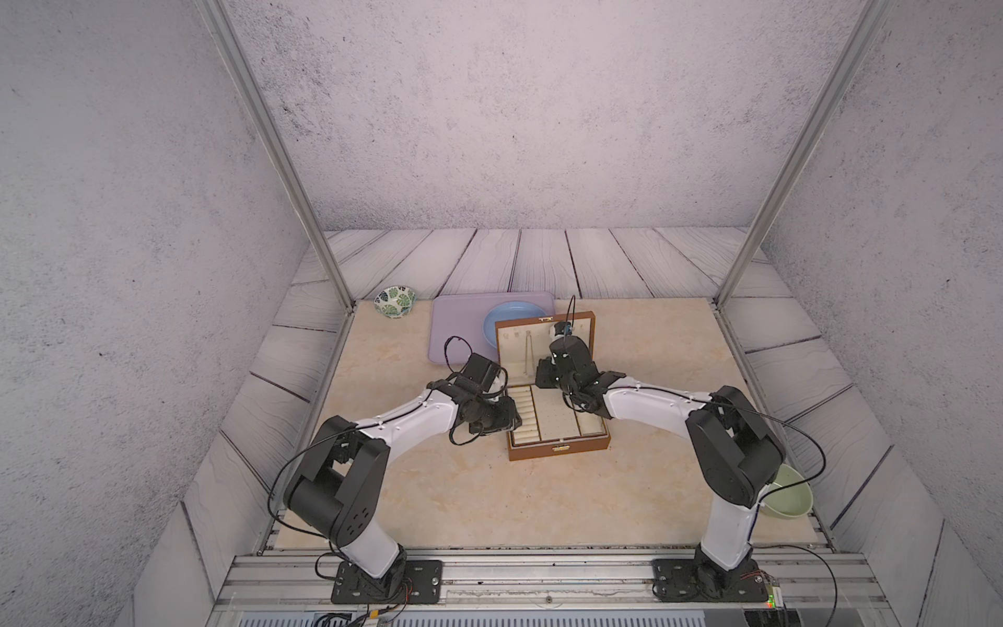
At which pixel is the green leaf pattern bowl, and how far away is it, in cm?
(397, 301), 121.9 cm
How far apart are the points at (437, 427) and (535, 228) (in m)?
0.642
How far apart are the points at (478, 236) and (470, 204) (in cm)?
10.0
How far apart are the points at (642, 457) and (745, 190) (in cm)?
71.4
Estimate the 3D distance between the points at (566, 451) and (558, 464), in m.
0.042
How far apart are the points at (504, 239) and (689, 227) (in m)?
0.507
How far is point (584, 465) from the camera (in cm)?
90.0
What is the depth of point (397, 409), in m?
0.563
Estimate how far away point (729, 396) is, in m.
0.532
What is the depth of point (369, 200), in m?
1.015
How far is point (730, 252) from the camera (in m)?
1.139
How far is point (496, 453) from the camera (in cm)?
92.0
